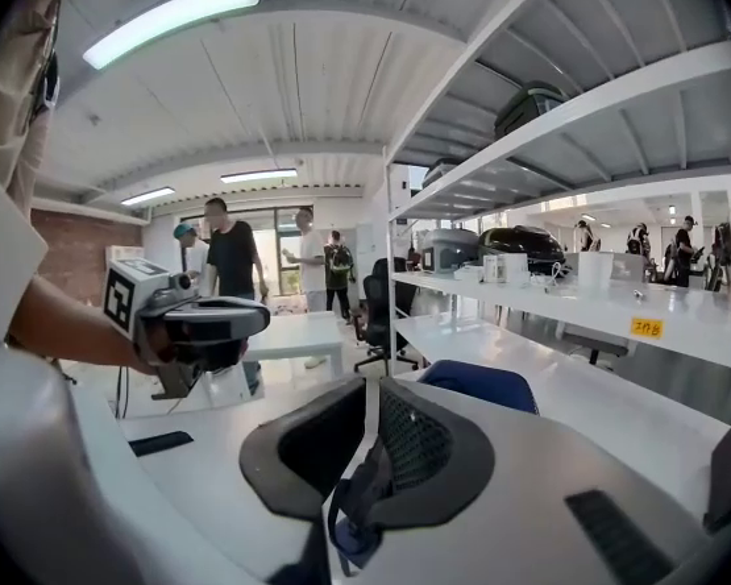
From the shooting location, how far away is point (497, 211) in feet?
3.475

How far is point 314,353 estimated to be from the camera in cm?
91.0

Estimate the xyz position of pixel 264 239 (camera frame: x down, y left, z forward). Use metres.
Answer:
(-1.275, 2.470, 4.441)

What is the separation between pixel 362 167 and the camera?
341.5 cm

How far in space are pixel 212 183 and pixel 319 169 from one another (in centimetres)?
230.1

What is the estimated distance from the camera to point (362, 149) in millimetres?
2527

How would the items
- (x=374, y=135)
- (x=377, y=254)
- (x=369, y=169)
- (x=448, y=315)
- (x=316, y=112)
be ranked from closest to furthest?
(x=448, y=315) < (x=316, y=112) < (x=374, y=135) < (x=369, y=169) < (x=377, y=254)

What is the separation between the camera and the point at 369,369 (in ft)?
6.579

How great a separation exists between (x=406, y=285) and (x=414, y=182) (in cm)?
422.0

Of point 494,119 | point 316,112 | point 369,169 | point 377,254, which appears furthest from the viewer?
point 377,254

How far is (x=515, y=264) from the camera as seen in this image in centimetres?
58.1

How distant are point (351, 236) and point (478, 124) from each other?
3660 millimetres

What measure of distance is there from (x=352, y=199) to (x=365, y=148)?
200.0 cm

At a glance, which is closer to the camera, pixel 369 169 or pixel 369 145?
pixel 369 145

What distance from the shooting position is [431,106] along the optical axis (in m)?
0.661

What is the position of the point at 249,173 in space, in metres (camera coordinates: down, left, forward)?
(-1.754, 1.744, 2.446)

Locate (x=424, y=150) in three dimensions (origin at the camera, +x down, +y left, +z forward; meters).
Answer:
(-0.956, -0.397, 1.129)

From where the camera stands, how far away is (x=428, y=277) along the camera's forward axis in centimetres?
90.6

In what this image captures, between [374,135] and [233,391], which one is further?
[374,135]

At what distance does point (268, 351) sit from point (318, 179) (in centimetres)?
406.5

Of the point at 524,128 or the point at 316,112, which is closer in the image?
the point at 524,128

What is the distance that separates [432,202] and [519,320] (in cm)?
235.5

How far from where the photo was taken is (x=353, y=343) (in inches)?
104.39
